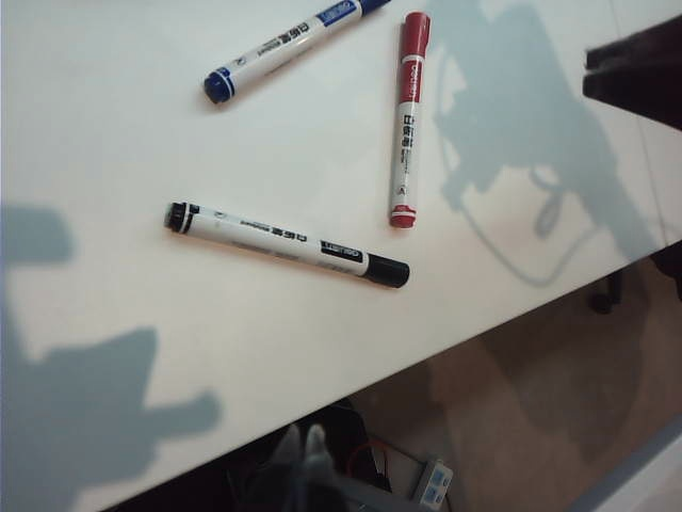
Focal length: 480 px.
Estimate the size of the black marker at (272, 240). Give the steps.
Actual span ≈ 14.6 cm
Opposite edges: (167, 213), (408, 275)
Span in the image = √((408 - 167)² + (275 - 213)²) = 249 px
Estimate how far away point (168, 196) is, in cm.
24.7
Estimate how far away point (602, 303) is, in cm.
167.5
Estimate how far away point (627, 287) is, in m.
1.794
